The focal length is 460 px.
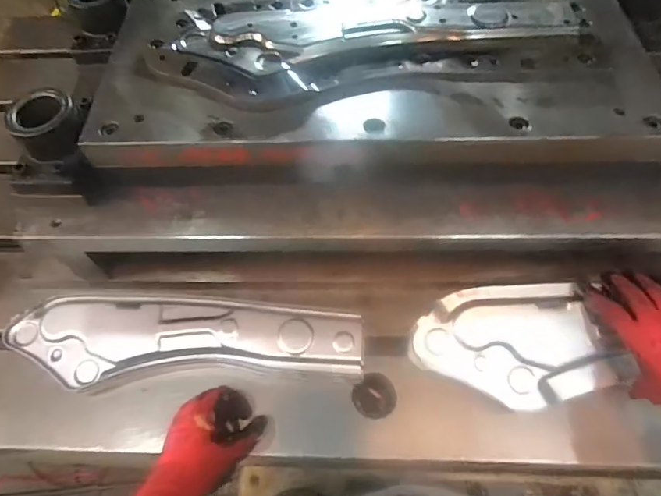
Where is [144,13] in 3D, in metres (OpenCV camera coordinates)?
(-0.245, -0.309, 0.563)

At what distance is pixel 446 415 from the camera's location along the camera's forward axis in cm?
56.2

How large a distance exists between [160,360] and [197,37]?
40.0 centimetres

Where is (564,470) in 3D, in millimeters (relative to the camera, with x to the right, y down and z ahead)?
(258, 246, 546)

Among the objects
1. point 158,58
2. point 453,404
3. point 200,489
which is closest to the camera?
point 200,489

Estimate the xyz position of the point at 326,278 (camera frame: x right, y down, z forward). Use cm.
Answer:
(-0.7, 3.9, 59.8)

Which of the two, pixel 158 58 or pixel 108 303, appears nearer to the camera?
pixel 158 58

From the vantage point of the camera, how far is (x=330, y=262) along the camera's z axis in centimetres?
58.9

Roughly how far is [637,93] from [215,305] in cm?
53.8

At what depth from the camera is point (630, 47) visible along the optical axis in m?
0.513

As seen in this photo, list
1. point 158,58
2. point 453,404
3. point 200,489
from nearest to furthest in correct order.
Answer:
point 200,489 → point 158,58 → point 453,404

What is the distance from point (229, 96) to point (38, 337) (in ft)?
1.276

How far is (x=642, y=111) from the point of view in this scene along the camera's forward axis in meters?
0.479

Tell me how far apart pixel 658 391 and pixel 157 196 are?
1.827ft

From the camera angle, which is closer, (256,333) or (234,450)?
(234,450)

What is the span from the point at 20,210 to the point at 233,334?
0.285 m

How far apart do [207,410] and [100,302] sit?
207 mm

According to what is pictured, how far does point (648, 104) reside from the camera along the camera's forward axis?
0.482 m

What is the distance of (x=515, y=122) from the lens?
0.478 meters

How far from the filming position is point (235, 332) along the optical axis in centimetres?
57.0

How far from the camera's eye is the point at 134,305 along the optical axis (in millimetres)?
579

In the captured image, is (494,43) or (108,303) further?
(108,303)

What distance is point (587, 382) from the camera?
0.530 meters
